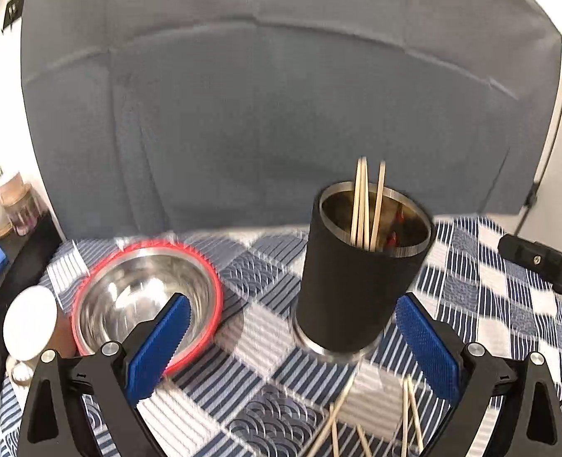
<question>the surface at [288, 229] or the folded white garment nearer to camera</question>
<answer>Can't see any folded white garment.</answer>
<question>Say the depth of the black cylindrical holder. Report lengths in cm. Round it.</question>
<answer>18cm.</answer>
